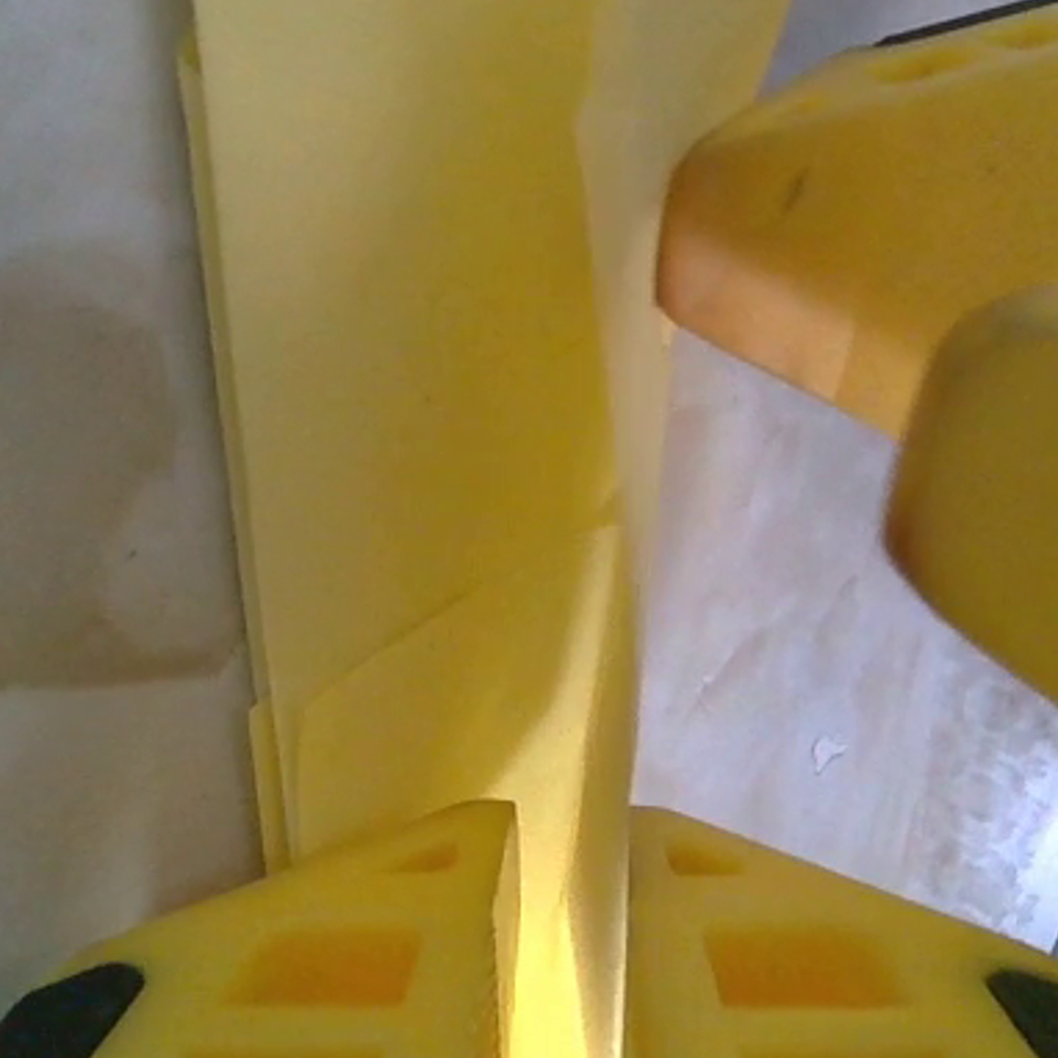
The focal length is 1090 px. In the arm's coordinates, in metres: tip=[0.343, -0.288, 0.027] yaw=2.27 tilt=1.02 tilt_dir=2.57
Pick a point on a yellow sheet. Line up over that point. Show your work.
Yellow sheet: at (480, 1)
Spot straight below the gripper: (447, 816)
Error right in the picture ≈ 0.002 m
Error up in the picture ≈ 0.070 m
Picture right, in the arm's axes = (cos(yaw), sin(yaw)) = (cos(2.27), sin(2.27)) = (-0.644, 0.765)
Picture up, in the arm's axes = (-sin(yaw), cos(yaw)) = (-0.765, -0.644)
Move = error right × picture right + error up × picture up = 0.002 × (-0.644, 0.765) + 0.070 × (-0.765, -0.644) = (-0.055, -0.044) m
Goal = tip + move = (0.343, -0.288) + (-0.055, -0.044) = (0.288, -0.332) m
Length of the move = √((-0.055)² + (-0.044)²) = 0.070 m
Lined up before moving (within 0.02 m)? 0.070 ≥ 0.02, so no
